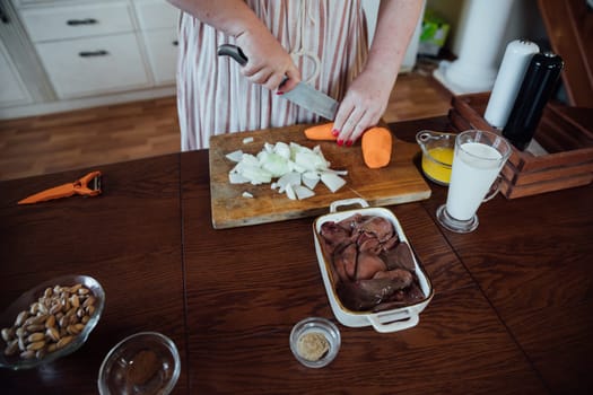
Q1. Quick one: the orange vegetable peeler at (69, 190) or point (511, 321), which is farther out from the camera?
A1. The orange vegetable peeler at (69, 190), I'd say.

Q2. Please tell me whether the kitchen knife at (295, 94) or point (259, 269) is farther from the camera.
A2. The kitchen knife at (295, 94) lies farther out.

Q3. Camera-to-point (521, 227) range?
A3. 67.8 centimeters from the camera.

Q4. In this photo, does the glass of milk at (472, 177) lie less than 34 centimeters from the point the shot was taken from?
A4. No

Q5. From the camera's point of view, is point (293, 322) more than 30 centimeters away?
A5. Yes

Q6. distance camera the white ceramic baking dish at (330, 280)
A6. It's about 54.5 centimeters away.

